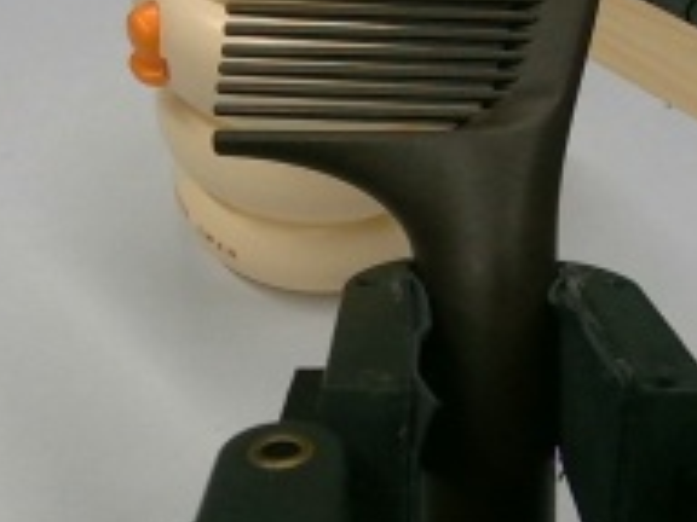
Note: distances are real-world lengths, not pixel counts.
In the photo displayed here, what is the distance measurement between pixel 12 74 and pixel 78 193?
0.085 m

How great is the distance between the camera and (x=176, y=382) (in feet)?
0.800

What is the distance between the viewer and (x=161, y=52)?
0.690 ft

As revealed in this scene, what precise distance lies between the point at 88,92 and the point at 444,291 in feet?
0.924

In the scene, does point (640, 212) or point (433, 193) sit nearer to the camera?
point (433, 193)

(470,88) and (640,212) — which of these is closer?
(470,88)

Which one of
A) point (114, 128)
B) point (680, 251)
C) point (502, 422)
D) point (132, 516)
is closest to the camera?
point (502, 422)

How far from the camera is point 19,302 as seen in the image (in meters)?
0.266

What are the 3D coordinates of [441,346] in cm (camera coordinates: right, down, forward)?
(1.2, 1.0, 9.5)

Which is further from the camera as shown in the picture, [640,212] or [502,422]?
[640,212]

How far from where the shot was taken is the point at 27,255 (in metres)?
0.280

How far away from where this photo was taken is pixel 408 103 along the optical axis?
0.326 ft

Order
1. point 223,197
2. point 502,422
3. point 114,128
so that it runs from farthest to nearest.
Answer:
point 114,128, point 223,197, point 502,422

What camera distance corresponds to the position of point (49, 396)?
24.2 centimetres

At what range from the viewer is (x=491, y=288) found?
9.5cm

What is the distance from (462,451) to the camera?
9.3 centimetres

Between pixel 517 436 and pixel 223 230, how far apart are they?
171 mm

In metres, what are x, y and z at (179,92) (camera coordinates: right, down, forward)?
(-0.044, -0.045, 0.216)

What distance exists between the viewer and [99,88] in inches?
13.45

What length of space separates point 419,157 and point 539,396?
3.3cm

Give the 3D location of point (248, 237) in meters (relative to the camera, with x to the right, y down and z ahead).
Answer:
(-0.030, -0.007, 0.245)

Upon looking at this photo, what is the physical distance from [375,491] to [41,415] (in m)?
0.188
